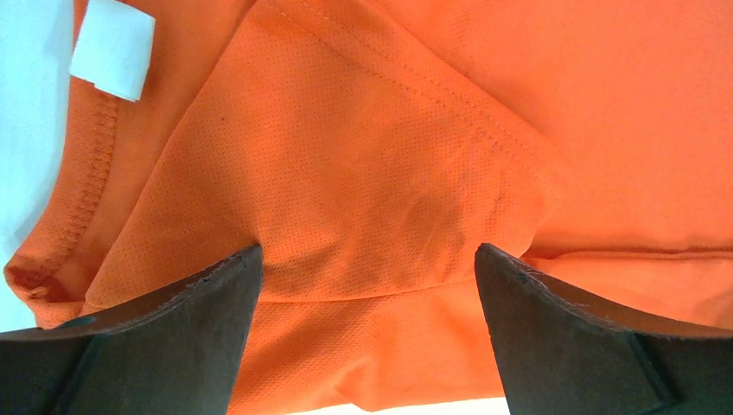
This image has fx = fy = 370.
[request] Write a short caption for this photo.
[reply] Gripper over a bright garment
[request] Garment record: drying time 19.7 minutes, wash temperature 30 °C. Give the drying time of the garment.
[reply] 19.7 minutes
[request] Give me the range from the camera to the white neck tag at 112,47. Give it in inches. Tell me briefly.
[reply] It's 4.4 in away.
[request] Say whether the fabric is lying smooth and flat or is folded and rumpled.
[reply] Folded and rumpled
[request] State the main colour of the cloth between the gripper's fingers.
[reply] Orange
